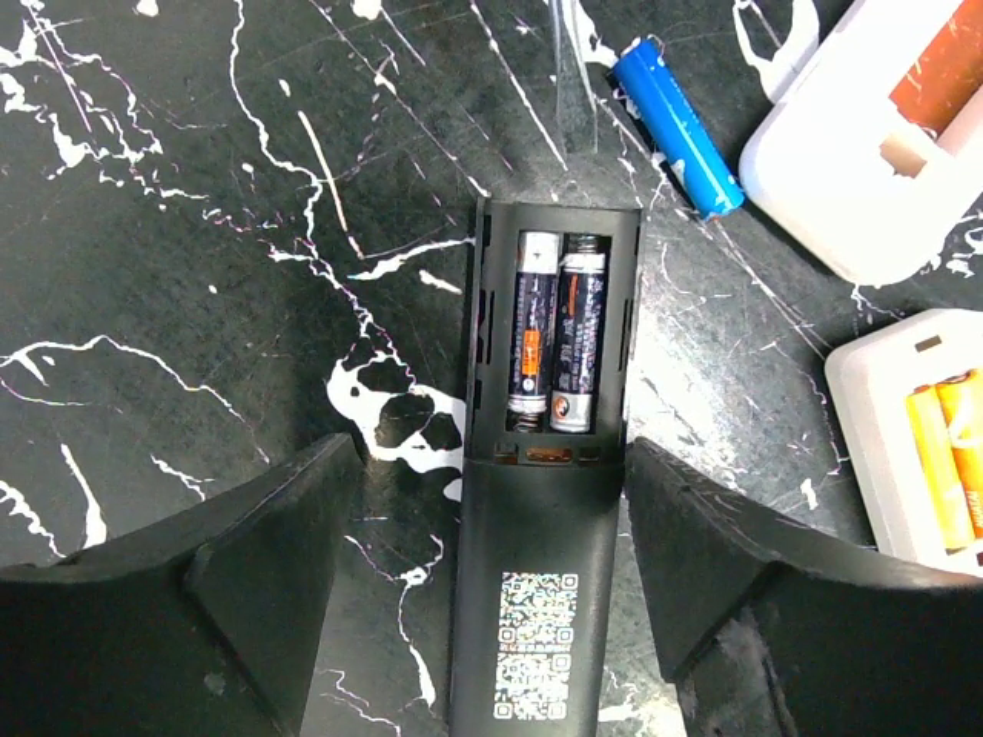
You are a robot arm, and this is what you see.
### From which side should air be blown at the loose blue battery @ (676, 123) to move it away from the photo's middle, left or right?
Left.

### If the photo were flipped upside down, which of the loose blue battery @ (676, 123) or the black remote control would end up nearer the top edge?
The black remote control.

